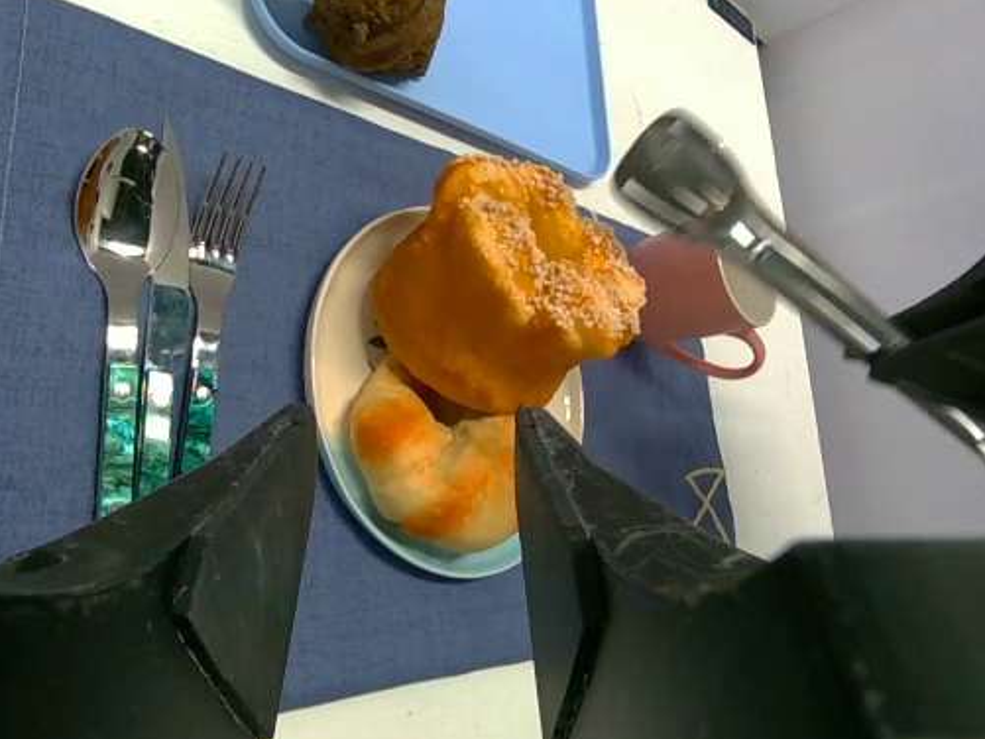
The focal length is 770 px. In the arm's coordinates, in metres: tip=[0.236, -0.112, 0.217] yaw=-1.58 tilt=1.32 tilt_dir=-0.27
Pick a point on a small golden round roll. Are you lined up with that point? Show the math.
Small golden round roll: at (437, 474)
Spot straight below the gripper: (56, 504)
Gap right in the picture ≈ 0.157 m
Gap up in the picture ≈ 0.023 m
Picture right, in the arm's axes = (cos(yaw), sin(yaw)) = (cos(-1.58), sin(-1.58)) = (-0.009, -1.000)
Picture up, in the arm's axes = (-sin(yaw), cos(yaw)) = (1.000, -0.009)
Move = gap right * picture right + gap up * picture up = 0.157 * (-0.009, -1.000) + 0.023 * (1.000, -0.009) = (0.022, -0.157) m
New position = tip + move = (0.236, -0.112) + (0.022, -0.157) = (0.258, -0.269) m
Distance to move = sqrt(0.022^2 + (-0.157)^2) = 0.159 m
Lined up (within 0.02 m)? 0.159 >= 0.02, so no
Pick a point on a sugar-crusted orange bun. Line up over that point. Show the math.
Sugar-crusted orange bun: at (510, 287)
Spot straight below the gripper: (56, 504)
Gap right in the picture ≈ 0.138 m
Gap up in the picture ≈ 0.095 m
Picture right, in the arm's axes = (cos(yaw), sin(yaw)) = (cos(-1.58), sin(-1.58)) = (-0.009, -1.000)
Picture up, in the arm's axes = (-sin(yaw), cos(yaw)) = (1.000, -0.009)
Move = gap right * picture right + gap up * picture up = 0.138 * (-0.009, -1.000) + 0.095 * (1.000, -0.009) = (0.094, -0.139) m
New position = tip + move = (0.236, -0.112) + (0.094, -0.139) = (0.330, -0.251) m
Distance to move = sqrt(0.094^2 + (-0.139)^2) = 0.168 m
Already lined up (within 0.02 m)? 0.168 >= 0.02, so no
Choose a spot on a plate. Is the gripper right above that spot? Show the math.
Plate: at (341, 356)
Spot straight below the gripper: (56, 504)
Gap right in the picture ≈ 0.121 m
Gap up in the picture ≈ 0.082 m
Picture right, in the arm's axes = (cos(yaw), sin(yaw)) = (cos(-1.58), sin(-1.58)) = (-0.009, -1.000)
Picture up, in the arm's axes = (-sin(yaw), cos(yaw)) = (1.000, -0.009)
Move = gap right * picture right + gap up * picture up = 0.121 * (-0.009, -1.000) + 0.082 * (1.000, -0.009) = (0.081, -0.122) m
New position = tip + move = (0.236, -0.112) + (0.081, -0.122) = (0.317, -0.234) m
Distance to move = sqrt(0.081^2 + (-0.122)^2) = 0.146 m
Lined up (within 0.02 m)? 0.146 >= 0.02, so no
